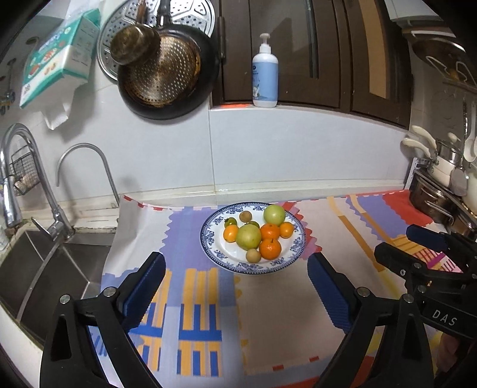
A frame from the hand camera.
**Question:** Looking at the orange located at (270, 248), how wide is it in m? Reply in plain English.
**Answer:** 0.039m

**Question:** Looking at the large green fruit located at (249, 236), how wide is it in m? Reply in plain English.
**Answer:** Approximately 0.045m.

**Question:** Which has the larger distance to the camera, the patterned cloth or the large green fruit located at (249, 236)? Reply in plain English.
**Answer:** The large green fruit is deeper.

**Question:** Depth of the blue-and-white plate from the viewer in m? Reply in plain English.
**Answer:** Roughly 0.329m.

